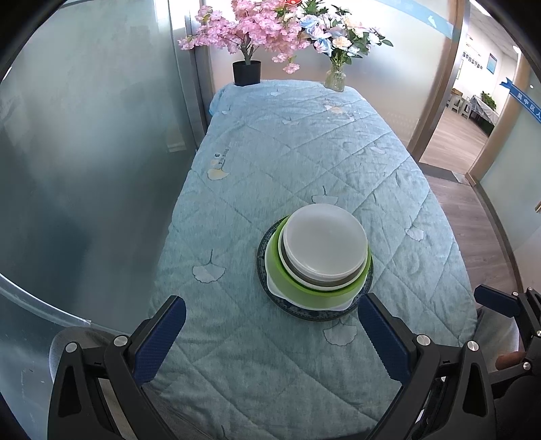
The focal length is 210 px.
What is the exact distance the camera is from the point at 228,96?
0.632 m

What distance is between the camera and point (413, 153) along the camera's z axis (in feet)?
3.523

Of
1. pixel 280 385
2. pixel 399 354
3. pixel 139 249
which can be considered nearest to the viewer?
pixel 399 354

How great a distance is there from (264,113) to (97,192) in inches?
24.46

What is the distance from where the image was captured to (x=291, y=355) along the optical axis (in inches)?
9.11

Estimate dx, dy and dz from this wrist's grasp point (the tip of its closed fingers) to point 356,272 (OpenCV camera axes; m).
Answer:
(0.096, 0.007, 0.084)

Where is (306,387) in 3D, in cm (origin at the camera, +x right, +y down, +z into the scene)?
(4.5, 19.1, 20.8)

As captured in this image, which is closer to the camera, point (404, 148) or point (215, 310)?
point (215, 310)

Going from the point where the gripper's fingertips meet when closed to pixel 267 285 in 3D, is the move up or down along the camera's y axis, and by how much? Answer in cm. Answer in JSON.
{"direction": "down", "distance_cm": 2.8}

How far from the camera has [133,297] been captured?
71.5 centimetres

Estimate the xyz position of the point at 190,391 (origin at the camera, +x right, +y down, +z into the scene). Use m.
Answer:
(-0.102, 0.201, 0.197)

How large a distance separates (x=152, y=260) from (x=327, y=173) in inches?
31.56

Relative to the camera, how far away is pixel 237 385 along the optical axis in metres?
0.208

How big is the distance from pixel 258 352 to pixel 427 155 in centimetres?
172.2

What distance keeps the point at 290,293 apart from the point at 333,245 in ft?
0.240

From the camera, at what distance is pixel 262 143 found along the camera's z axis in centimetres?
46.0

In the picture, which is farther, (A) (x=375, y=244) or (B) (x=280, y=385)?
(A) (x=375, y=244)

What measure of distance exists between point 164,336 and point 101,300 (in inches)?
29.43

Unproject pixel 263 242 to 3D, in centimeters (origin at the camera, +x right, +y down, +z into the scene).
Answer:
(-1.0, 1.2, 31.0)

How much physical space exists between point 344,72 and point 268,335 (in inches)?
44.05

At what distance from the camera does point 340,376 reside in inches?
8.37

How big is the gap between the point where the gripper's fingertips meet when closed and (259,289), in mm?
155

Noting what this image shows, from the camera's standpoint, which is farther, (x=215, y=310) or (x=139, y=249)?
(x=139, y=249)

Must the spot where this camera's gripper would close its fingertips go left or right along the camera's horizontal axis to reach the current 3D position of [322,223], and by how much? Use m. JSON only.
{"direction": "right", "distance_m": 0.062}

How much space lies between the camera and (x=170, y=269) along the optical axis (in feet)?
0.953

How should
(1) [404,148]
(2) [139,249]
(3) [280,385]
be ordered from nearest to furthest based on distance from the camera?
(3) [280,385]
(1) [404,148]
(2) [139,249]

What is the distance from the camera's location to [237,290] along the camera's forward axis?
279 millimetres
